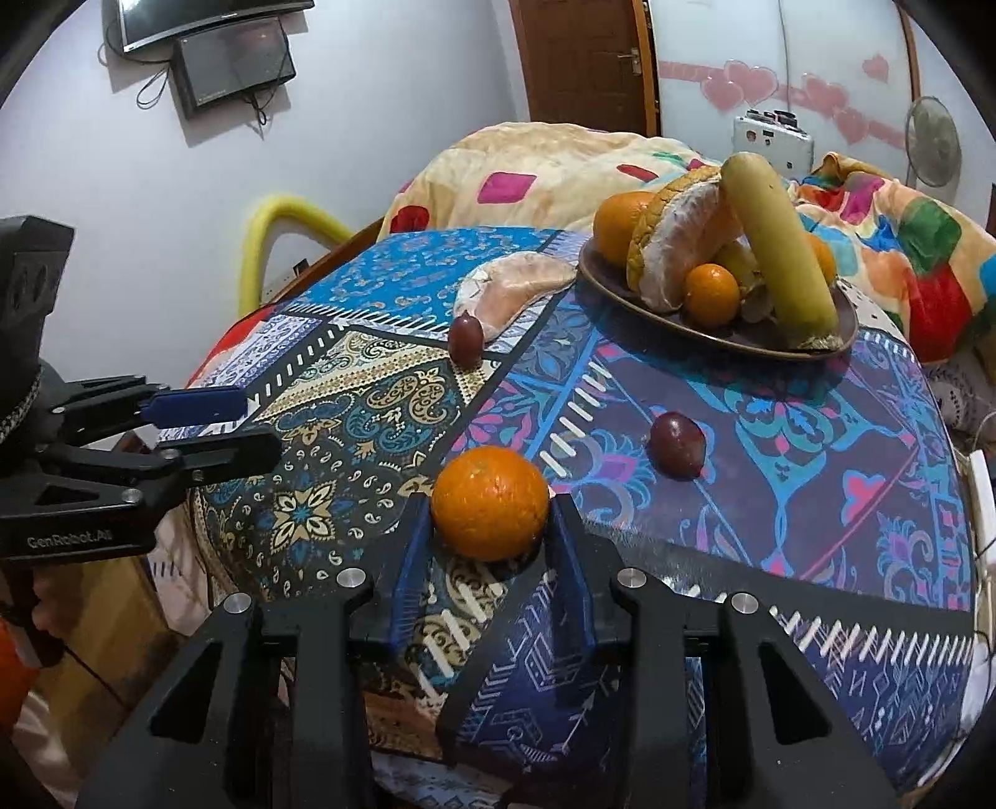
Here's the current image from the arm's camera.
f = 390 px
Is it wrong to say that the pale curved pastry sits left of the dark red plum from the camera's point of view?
no
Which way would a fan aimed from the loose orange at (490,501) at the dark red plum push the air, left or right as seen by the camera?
right
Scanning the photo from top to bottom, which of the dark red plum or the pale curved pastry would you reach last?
the dark red plum
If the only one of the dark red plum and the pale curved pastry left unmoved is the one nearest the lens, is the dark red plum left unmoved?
yes
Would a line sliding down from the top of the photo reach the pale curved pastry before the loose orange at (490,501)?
yes
